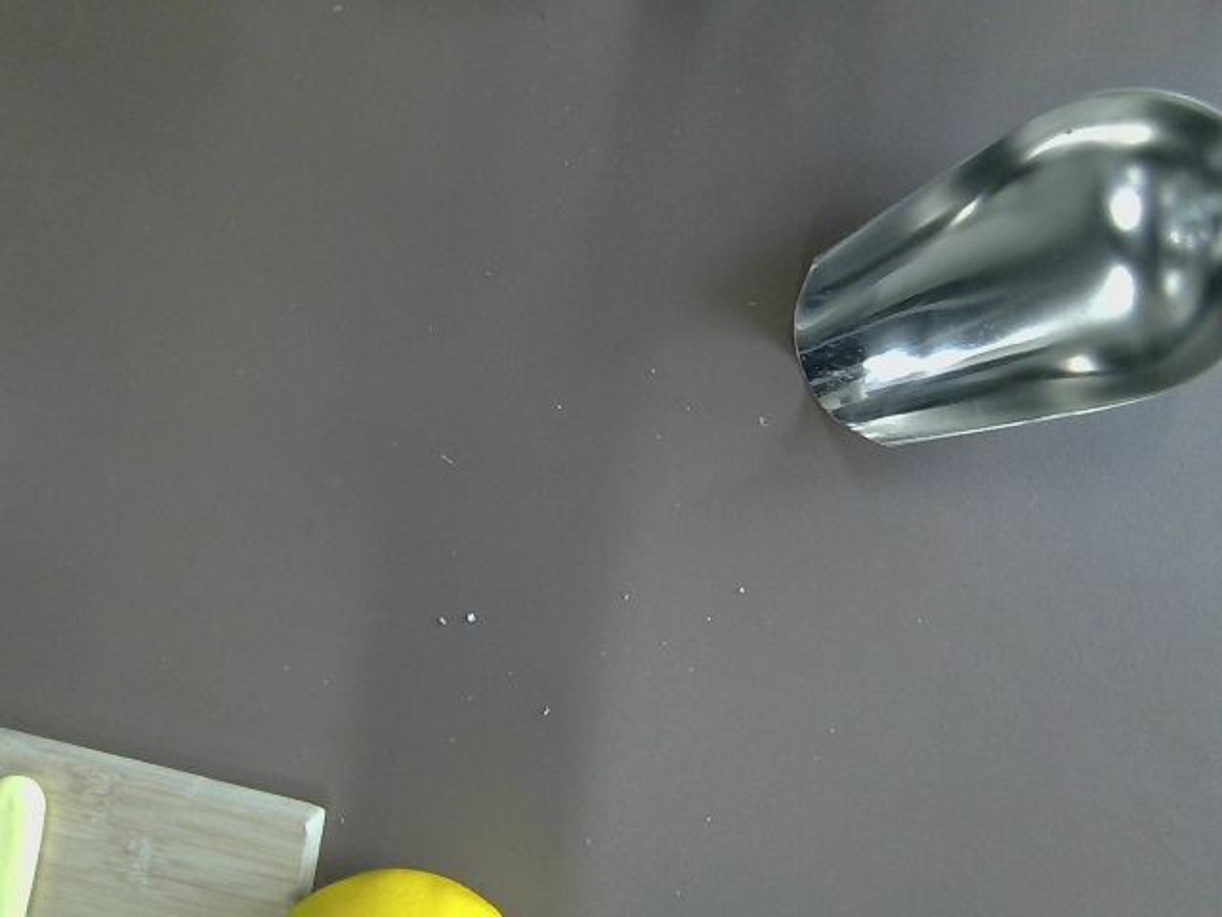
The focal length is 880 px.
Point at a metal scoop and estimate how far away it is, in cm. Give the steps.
Location: (1041, 285)
Edges: (994, 145), (1041, 418)
Size in the image = √((1041 − 994)² + (418 − 145)²) = 277 px
Actual size ≈ 9.3 cm
Depth = focal length × actual size ÷ size in the image = 880 × 9.3 ÷ 277 = 29.5 cm
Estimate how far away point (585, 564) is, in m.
0.34
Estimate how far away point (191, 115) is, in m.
0.34
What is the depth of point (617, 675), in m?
0.34
